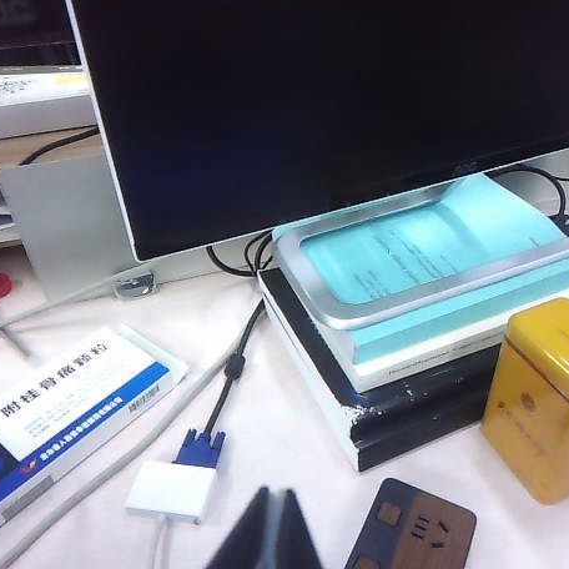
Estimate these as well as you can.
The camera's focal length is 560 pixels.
**Question:** Is the monitor at pixel x=266, y=100 left or right of the gripper, and by how much (cm)?
**Answer:** left 3.4

**Question:** Can you confirm the yellow tin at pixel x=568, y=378 lies to the right of the end effector?
**Answer:** yes

**Question:** how far till the fingertips are even with the monitor at pixel x=266, y=100
Report lengths in cm.
**Answer:** 29.8

**Question:** How far past the fingertips, in the pointing direction, is the yellow tin (cm)?
**Answer:** 22.2

